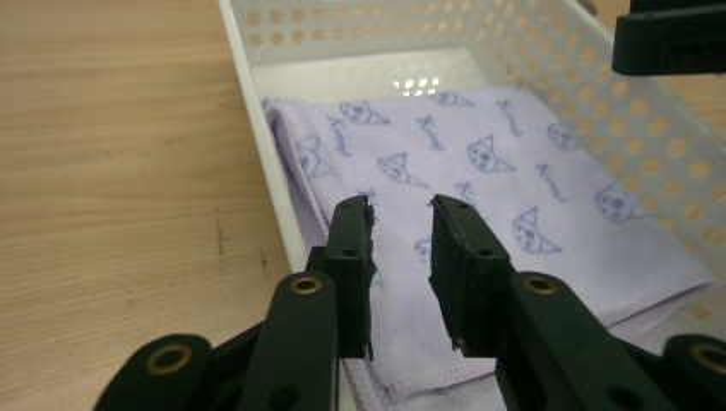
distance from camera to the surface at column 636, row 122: 0.207 metres
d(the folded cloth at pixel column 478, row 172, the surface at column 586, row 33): 0.109 metres
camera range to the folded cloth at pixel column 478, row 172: 0.215 metres
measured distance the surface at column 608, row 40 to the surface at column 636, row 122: 0.051 metres
